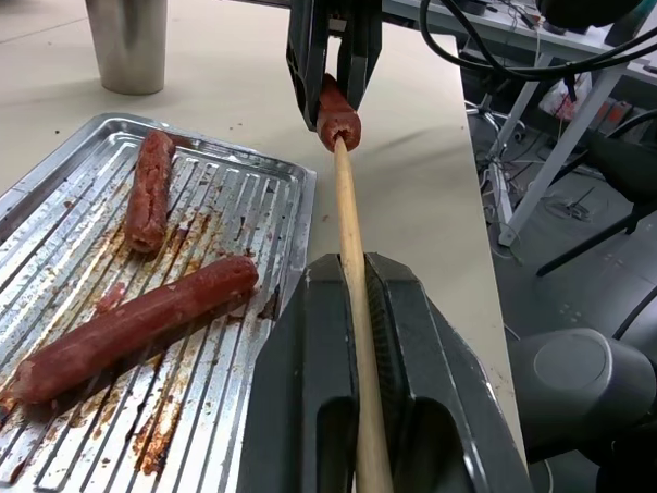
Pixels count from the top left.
Query: Looking at this photo, what's the depth of the wooden skewer at (x=348, y=208)? Reply in plain English.
Result: The wooden skewer at (x=348, y=208) sits about 4.6 inches away.
Query: How far from the camera would you say the spot at (x=205, y=370) is? Reply in plain English.
Result: The camera is 6.3 inches from the spot at (x=205, y=370).
Query: Which is nearer in depth, the spot at (x=281, y=167) or the spot at (x=59, y=359)? Reply in plain English.
Result: It looks like the spot at (x=59, y=359) is nearer.
Query: How far away does the spot at (x=9, y=381) sit from the point where this was shot? Reply in plain English.
Result: 5.6 inches or so.
Query: is the camera less than 15 inches away from the spot at (x=398, y=208)
Return a boolean.
Result: true
Query: Report the depth value at the spot at (x=173, y=148). Reply in plain English.
Result: I'd estimate 10.2 inches.
Query: how far away is the spot at (x=352, y=126) from the camera in this shot
Reply in plain English.
Result: About 6.3 inches.
